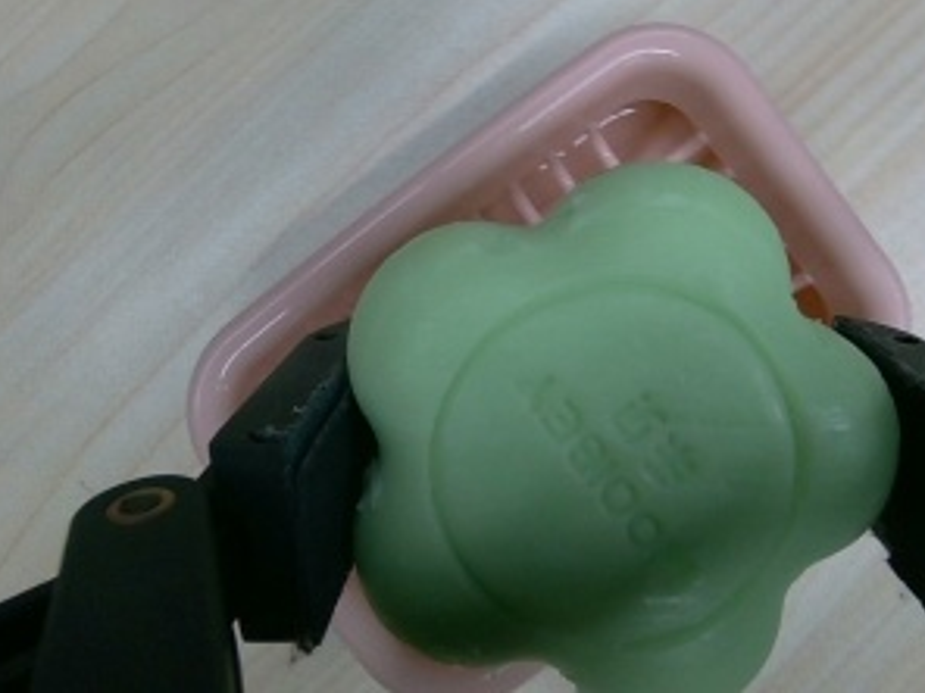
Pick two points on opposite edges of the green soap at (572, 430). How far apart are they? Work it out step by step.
True size ≈ 5.8 cm
Edges: (378, 437), (894, 420)
Size in the image = √((894 - 378)² + (437 - 420)²) = 516 px
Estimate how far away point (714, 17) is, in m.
0.154
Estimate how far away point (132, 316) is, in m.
0.151
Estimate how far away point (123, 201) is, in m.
0.150
